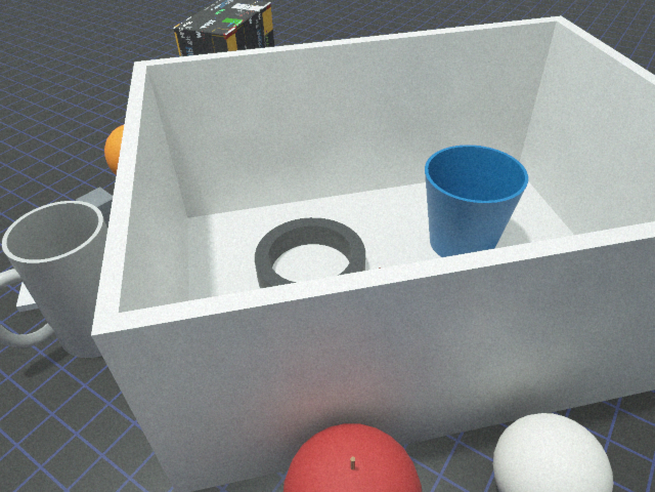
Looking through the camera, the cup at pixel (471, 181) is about 19.9 in away.
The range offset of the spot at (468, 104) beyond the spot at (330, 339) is 10.4 in.
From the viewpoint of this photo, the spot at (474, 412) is 13.9 in away.
